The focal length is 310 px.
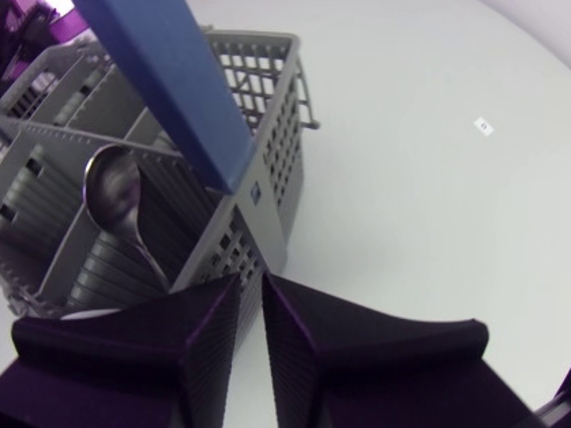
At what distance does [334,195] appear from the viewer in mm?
218

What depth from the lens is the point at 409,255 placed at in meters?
0.193

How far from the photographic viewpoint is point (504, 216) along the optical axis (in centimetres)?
19.4

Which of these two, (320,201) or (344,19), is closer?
(320,201)

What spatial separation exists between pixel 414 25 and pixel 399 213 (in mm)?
261

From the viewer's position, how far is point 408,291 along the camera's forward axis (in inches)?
7.20

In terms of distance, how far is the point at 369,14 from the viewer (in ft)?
1.050

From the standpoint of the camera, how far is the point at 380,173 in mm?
221

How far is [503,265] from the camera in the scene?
0.179 meters

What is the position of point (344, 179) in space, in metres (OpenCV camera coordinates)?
(0.043, -0.025, 0.223)

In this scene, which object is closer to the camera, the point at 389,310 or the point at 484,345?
the point at 484,345

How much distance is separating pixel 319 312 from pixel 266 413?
139 millimetres

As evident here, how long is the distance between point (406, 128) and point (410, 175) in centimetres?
4.5

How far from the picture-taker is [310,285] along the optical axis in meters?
0.192

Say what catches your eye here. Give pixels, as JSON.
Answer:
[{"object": "spoon", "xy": [115, 190]}]

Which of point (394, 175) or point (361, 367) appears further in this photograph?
point (394, 175)

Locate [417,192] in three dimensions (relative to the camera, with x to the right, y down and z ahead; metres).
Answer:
(0.097, -0.014, 0.211)

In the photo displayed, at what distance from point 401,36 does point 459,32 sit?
0.302 ft
